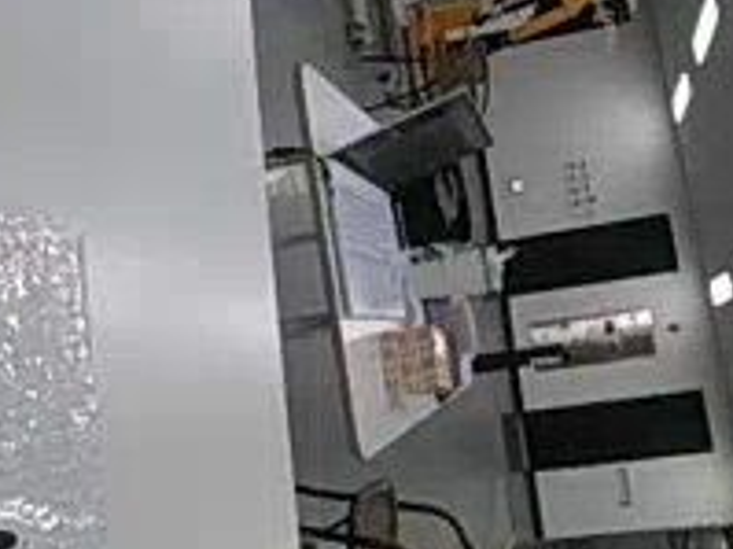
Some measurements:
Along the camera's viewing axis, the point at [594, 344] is 373.9 inches out.
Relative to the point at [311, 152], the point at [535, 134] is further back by 321.5 inches.
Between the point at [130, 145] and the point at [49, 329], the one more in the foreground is the point at [49, 329].
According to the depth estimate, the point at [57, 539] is 12.2 inches from the camera.
